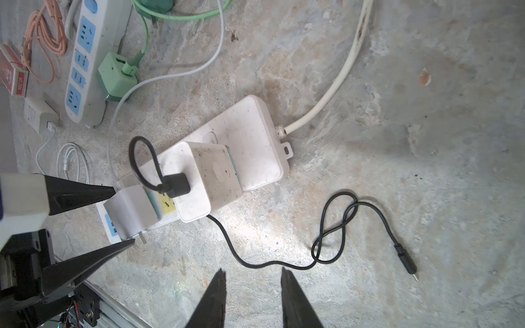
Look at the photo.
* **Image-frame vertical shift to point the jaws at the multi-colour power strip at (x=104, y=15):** Up
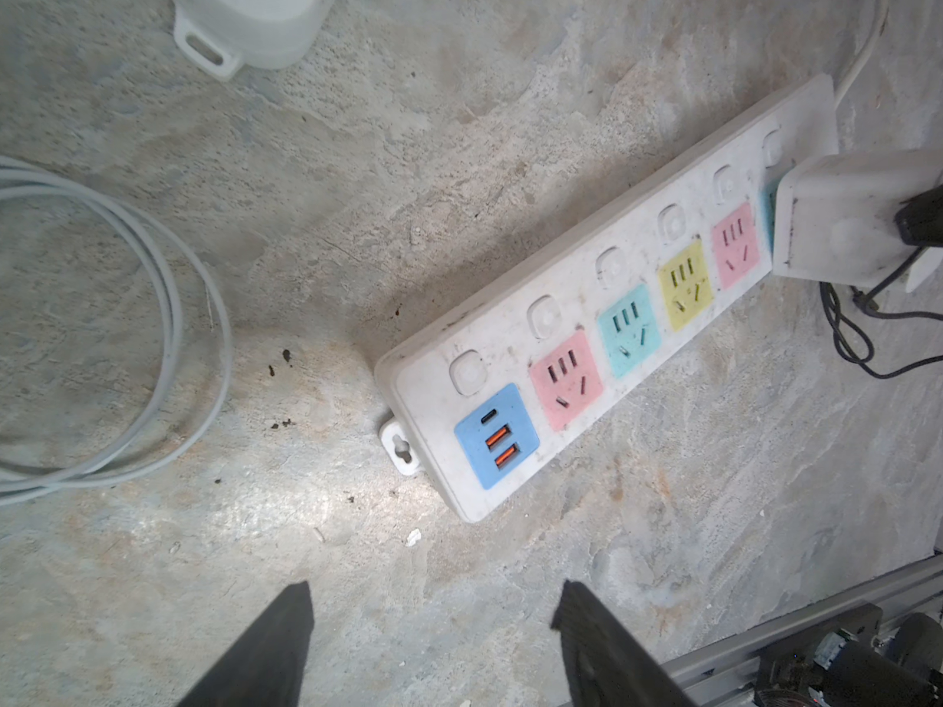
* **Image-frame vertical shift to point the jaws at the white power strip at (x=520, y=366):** Up
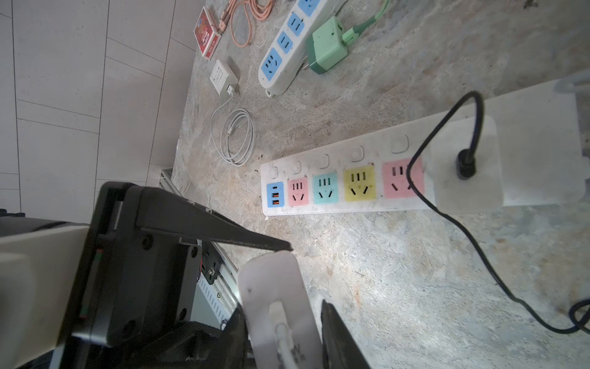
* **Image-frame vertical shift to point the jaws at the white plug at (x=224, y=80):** Up
